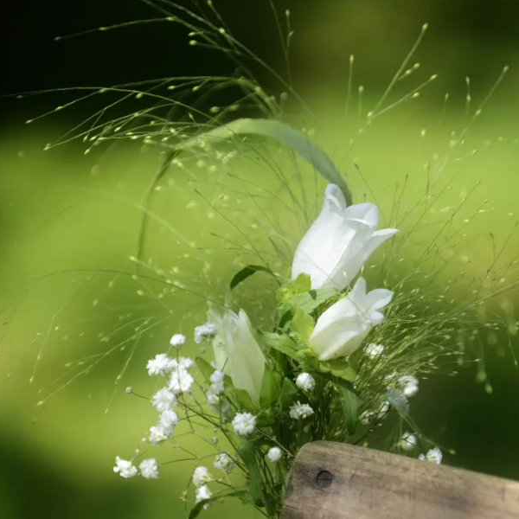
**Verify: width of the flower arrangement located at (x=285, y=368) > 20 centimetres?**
no

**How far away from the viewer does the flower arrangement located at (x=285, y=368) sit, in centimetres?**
48.0 centimetres

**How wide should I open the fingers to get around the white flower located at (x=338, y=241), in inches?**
1.1 inches

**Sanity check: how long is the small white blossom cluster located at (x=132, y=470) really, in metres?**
0.018 metres

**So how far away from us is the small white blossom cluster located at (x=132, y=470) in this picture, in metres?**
0.469 metres

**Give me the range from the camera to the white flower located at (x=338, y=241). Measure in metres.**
0.473 metres

